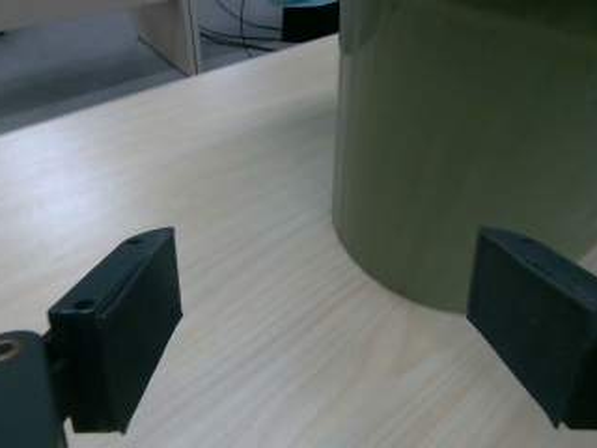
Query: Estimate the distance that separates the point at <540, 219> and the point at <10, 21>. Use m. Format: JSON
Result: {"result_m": 1.576}
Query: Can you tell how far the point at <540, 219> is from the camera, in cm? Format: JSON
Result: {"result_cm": 18.0}
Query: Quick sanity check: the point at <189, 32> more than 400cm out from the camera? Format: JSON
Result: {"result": false}
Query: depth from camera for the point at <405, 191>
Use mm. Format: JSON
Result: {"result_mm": 200}
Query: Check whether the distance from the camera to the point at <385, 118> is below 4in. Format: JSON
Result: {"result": false}
